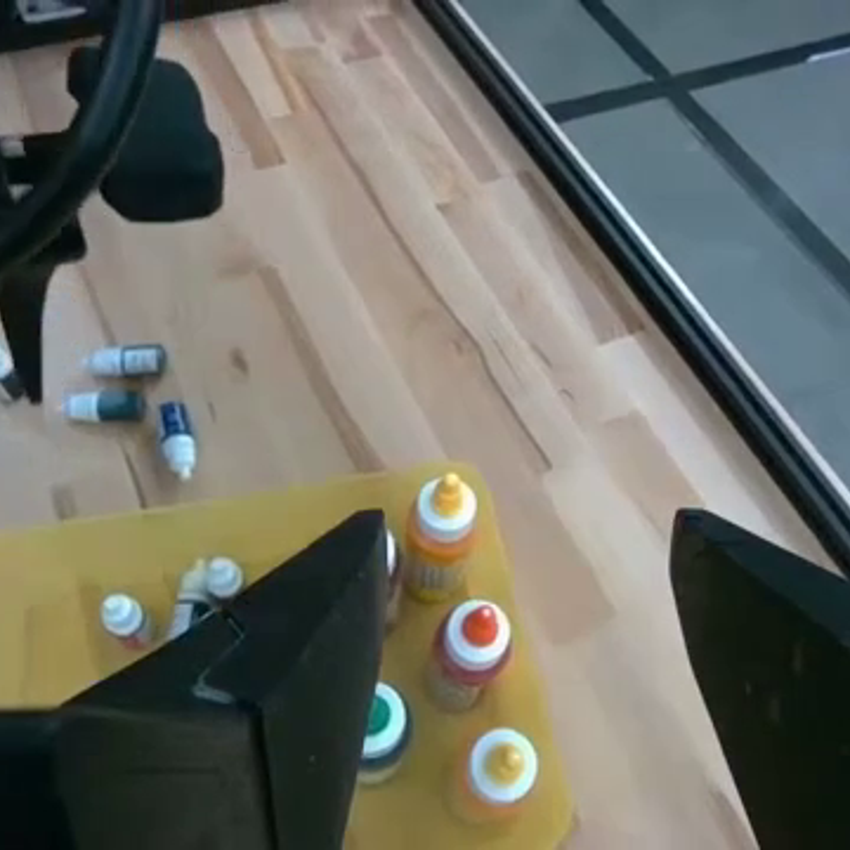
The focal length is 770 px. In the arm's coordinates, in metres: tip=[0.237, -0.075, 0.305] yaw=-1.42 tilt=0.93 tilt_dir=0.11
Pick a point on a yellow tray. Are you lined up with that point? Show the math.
Yellow tray: pixel (29, 648)
Spot straight below the gripper: (466, 779)
Error right in the picture ≈ -0.222 m
Error up in the picture ≈ 0.067 m
Picture right, in the arm's axes = (cos(yaw), sin(yaw)) = (cos(-1.42), sin(-1.42)) = (0.150, -0.989)
Picture up, in the arm's axes = (-sin(yaw), cos(yaw)) = (0.989, 0.150)
Move = error right * picture right + error up * picture up = -0.222 * (0.150, -0.989) + 0.067 * (0.989, 0.150) = (0.033, 0.230) m
Goal = tip + move = (0.237, -0.075) + (0.033, 0.230) = (0.270, 0.155) m
Length of the move = sqrt(0.033^2 + 0.230^2) = 0.232 m
Lined up (within 0.02 m)? 0.232 >= 0.02, so no
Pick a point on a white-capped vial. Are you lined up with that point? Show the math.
White-capped vial: pixel (123, 362)
Spot straight below the gripper: (466, 779)
Error right in the picture ≈ -0.209 m
Error up in the picture ≈ 0.237 m
Picture right, in the arm's axes = (cos(yaw), sin(yaw)) = (cos(-1.42), sin(-1.42)) = (0.150, -0.989)
Picture up, in the arm's axes = (-sin(yaw), cos(yaw)) = (0.989, 0.150)
Move = error right * picture right + error up * picture up = -0.209 * (0.150, -0.989) + 0.237 * (0.989, 0.150) = (0.203, 0.242) m
Goal = tip + move = (0.237, -0.075) + (0.203, 0.242) = (0.440, 0.167) m
Length of the move = sqrt(0.203^2 + 0.242^2) = 0.316 m
Lined up (within 0.02 m)? 0.316 >= 0.02, so no
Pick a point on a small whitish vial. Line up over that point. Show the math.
Small whitish vial: pixel (180, 449)
Spot straight below the gripper: (466, 779)
Error right in the picture ≈ -0.164 m
Error up in the picture ≈ 0.180 m
Picture right, in the arm's axes = (cos(yaw), sin(yaw)) = (cos(-1.42), sin(-1.42)) = (0.150, -0.989)
Picture up, in the arm's axes = (-sin(yaw), cos(yaw)) = (0.989, 0.150)
Move = error right * picture right + error up * picture up = -0.164 * (0.150, -0.989) + 0.180 * (0.989, 0.150) = (0.153, 0.189) m
Goal = tip + move = (0.237, -0.075) + (0.153, 0.189) = (0.390, 0.114) m
Length of the move = sqrt(0.153^2 + 0.189^2) = 0.243 m
Already lined up (within 0.02 m)? 0.243 >= 0.02, so no
